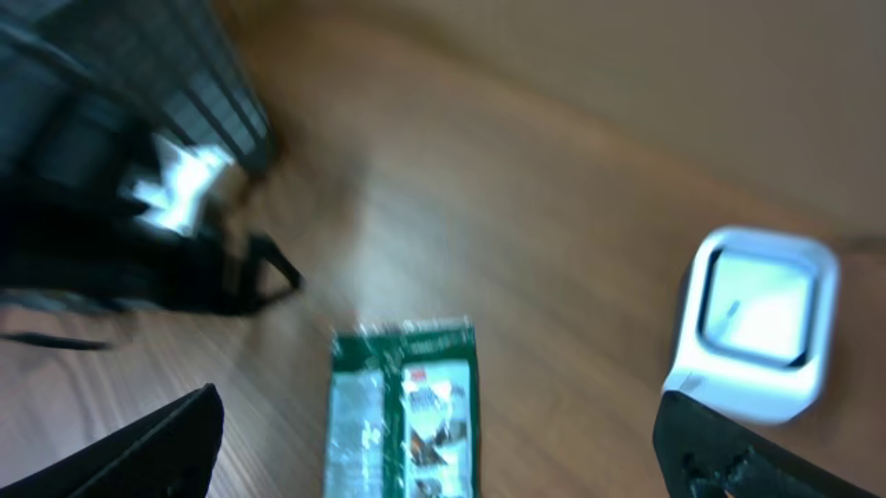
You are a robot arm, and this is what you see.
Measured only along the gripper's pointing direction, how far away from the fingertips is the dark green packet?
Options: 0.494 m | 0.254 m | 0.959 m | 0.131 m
0.254 m
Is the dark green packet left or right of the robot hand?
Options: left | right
left
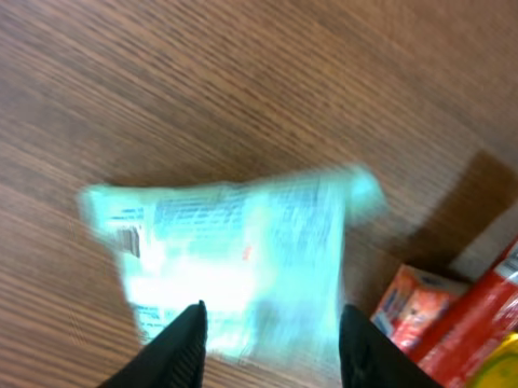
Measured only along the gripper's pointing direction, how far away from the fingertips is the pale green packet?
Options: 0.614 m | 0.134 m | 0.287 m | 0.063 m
0.063 m
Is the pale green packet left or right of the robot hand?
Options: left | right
left
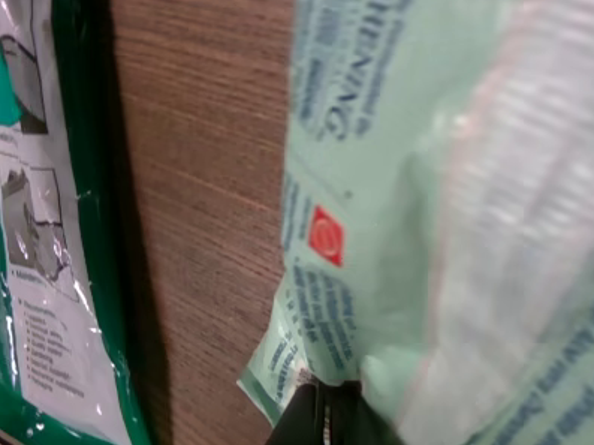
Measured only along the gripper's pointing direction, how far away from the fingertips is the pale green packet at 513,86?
0.008 m
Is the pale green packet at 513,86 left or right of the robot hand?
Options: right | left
right
